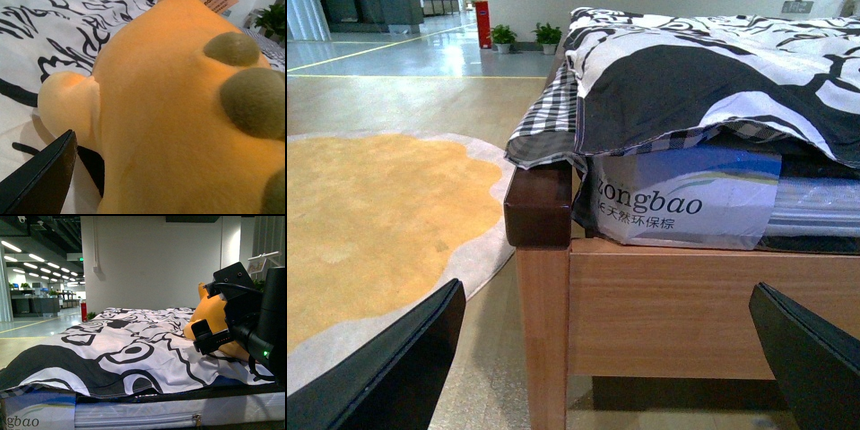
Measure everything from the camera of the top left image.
**Question:** Need to align with the toy near column 171, row 112: what's my horizontal and vertical correction?
**Answer:** Left by 0.004 m / up by 0.023 m

